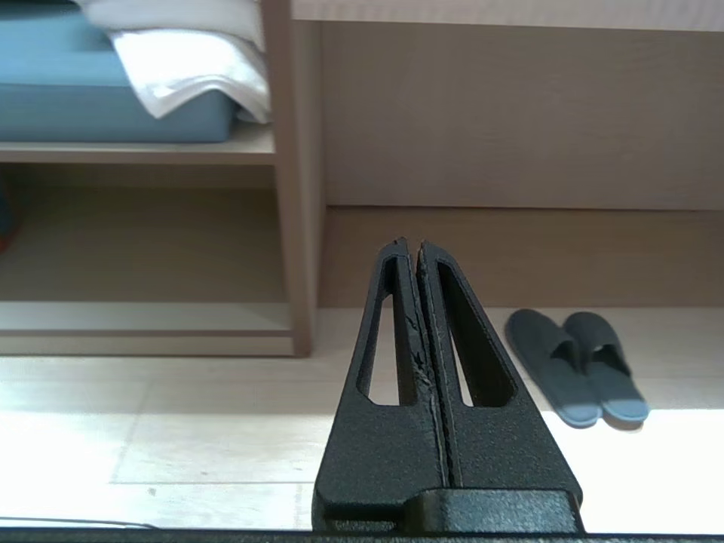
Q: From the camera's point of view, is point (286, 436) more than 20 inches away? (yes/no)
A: Yes.
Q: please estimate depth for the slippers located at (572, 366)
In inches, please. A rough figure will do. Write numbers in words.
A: Thirty-five inches.
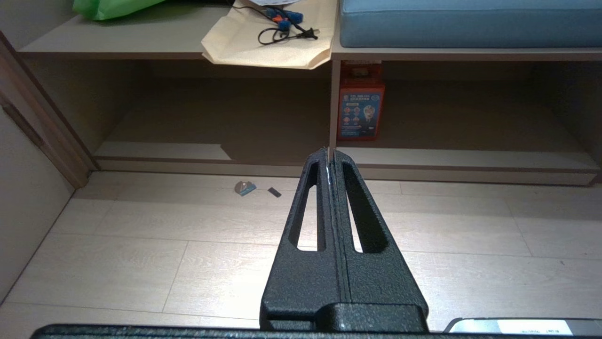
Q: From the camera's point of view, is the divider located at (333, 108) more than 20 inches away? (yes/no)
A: Yes.
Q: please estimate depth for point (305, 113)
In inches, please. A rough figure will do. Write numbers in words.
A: Forty-three inches.
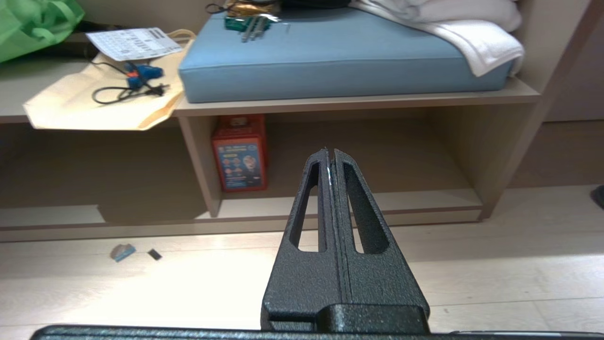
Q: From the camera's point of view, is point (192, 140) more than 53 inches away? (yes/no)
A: No.
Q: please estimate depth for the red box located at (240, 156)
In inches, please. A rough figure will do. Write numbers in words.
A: Thirty-four inches.
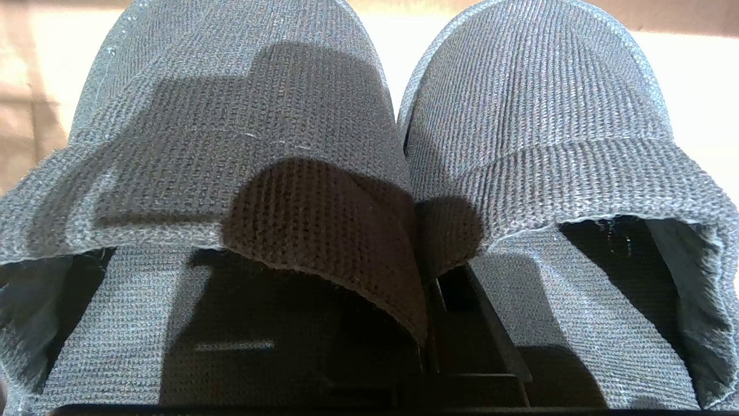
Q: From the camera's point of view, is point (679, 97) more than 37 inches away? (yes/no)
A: No.
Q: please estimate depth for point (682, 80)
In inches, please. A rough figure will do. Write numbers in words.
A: Nineteen inches.
